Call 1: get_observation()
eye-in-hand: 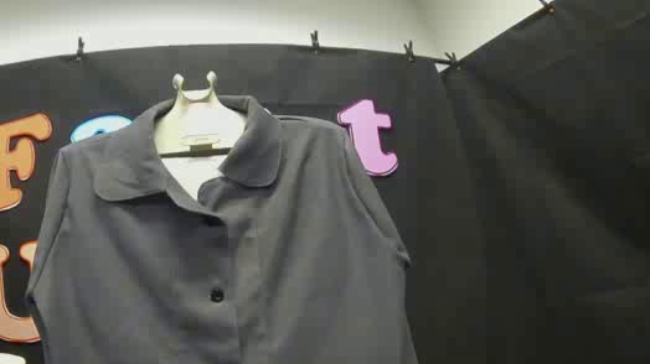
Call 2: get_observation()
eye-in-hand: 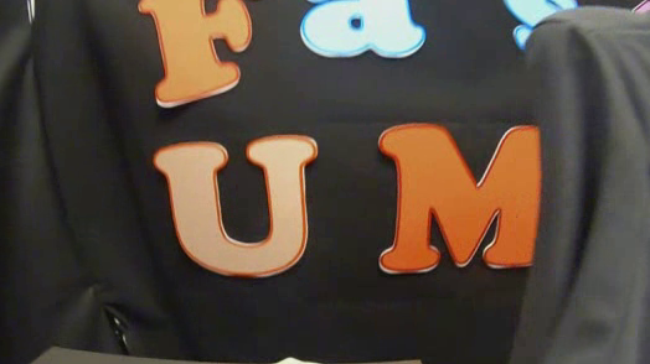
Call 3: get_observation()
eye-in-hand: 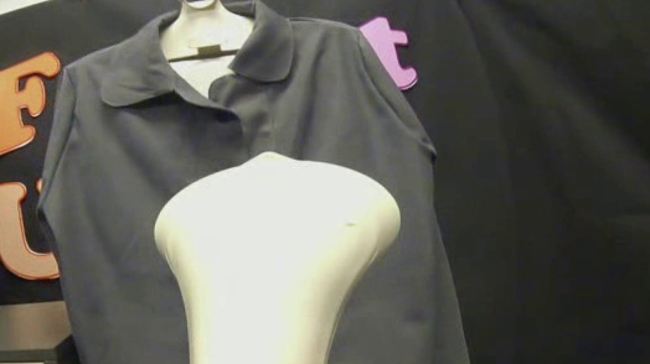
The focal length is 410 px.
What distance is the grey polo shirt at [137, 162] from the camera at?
It's 40.8 cm away.
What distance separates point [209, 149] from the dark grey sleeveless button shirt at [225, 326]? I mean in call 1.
The distance is about 25.5 cm.
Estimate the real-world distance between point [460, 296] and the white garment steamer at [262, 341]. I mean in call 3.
approx 113.6 cm
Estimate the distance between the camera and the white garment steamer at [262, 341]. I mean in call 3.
About 10.3 cm from the camera.
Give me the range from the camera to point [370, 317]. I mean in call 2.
Approximately 79.1 cm.
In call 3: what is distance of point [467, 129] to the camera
Maybe 118.5 cm.
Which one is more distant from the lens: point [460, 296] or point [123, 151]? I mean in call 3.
Point [460, 296] is deeper.
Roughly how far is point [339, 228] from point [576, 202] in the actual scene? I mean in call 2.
Approximately 60.8 cm.
